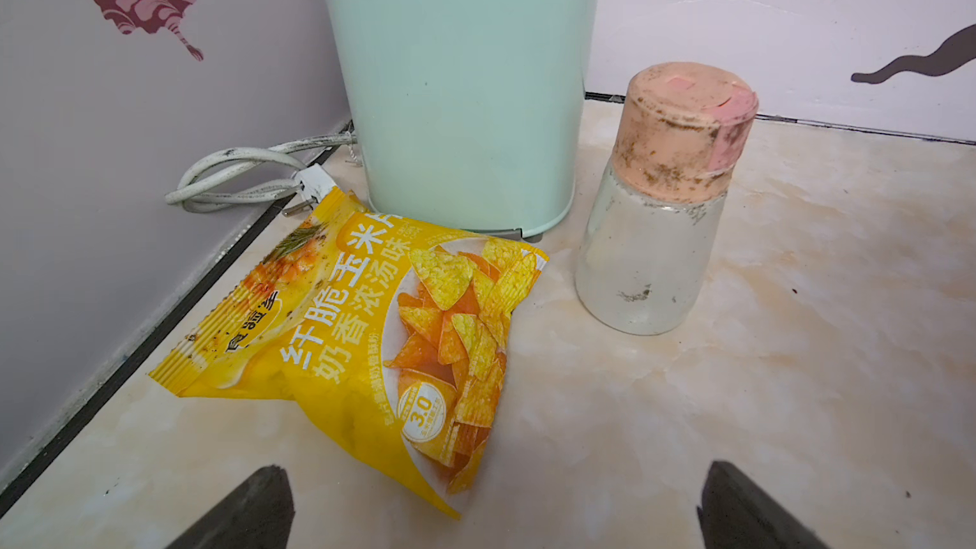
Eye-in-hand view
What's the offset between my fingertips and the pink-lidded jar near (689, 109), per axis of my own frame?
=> 7.2 cm to the right, 6.1 cm up and 9.5 cm forward
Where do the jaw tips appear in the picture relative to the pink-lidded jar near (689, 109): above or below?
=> Below
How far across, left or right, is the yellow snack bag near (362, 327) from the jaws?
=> 5.1 cm to the left
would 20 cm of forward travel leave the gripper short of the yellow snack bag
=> No
